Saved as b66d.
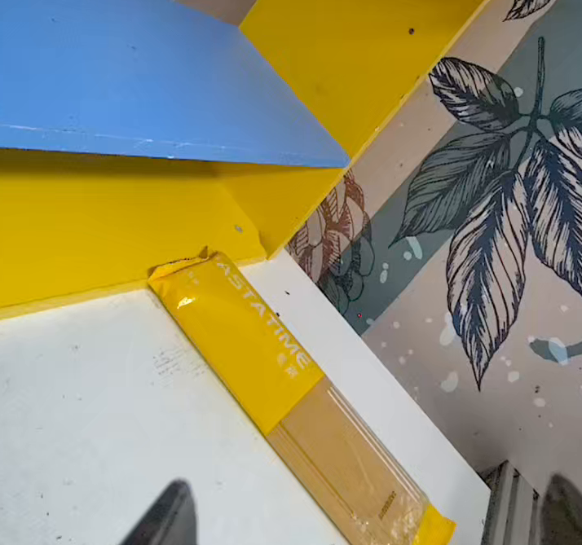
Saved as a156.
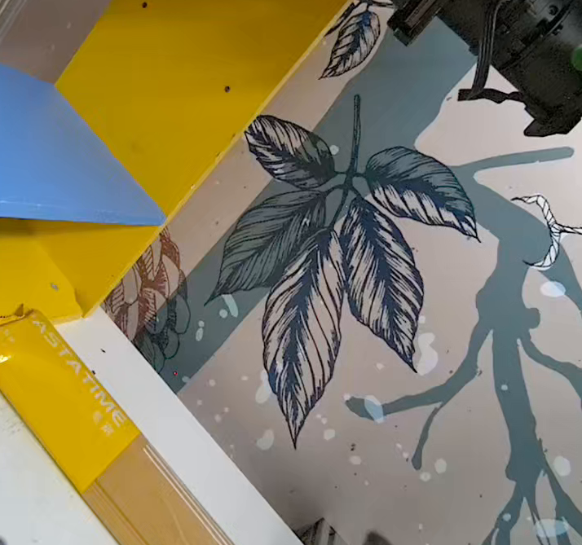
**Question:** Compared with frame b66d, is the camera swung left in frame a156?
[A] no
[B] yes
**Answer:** A

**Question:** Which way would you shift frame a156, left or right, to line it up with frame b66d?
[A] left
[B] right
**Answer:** B

